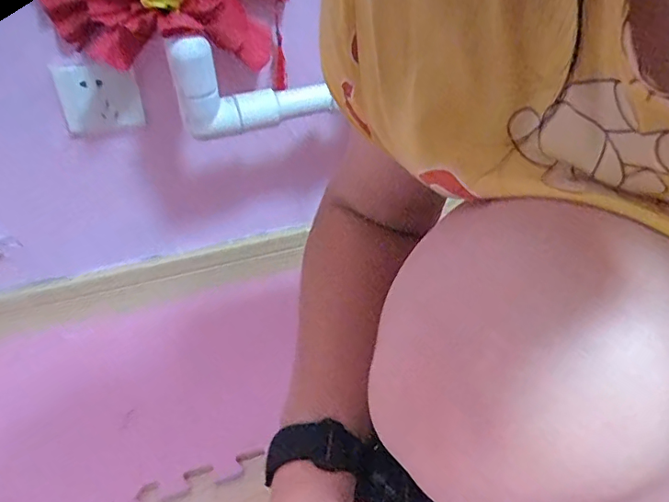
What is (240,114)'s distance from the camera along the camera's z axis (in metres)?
0.535

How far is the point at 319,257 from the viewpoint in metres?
0.383

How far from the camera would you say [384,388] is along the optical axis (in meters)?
0.226

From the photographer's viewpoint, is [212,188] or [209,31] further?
[212,188]

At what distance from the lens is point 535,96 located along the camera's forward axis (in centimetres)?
22.9

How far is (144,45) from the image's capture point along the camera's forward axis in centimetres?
51.0

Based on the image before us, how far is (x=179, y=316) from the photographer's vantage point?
748 mm

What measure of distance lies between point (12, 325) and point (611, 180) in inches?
30.62

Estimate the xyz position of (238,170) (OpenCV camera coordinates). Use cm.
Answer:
(-12.9, -10.8, 70.2)

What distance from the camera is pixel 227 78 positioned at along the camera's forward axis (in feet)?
1.733

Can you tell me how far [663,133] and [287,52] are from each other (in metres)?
0.491

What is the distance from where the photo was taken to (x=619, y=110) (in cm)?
19.6

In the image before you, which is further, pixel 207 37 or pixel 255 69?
pixel 255 69

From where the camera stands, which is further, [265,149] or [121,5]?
[265,149]

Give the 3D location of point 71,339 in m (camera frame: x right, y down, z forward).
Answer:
(-0.351, 0.118, 0.696)

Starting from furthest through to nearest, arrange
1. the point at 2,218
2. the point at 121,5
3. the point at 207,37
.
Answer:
the point at 2,218
the point at 207,37
the point at 121,5

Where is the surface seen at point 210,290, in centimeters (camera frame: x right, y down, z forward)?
(-18.2, 5.8, 77.0)

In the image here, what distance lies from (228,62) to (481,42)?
13.94 inches

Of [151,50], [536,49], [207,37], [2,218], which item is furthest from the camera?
[2,218]

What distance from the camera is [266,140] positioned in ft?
2.150

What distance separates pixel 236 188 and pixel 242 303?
17.2 centimetres

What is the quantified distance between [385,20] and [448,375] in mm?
160

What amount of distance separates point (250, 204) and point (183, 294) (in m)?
0.165
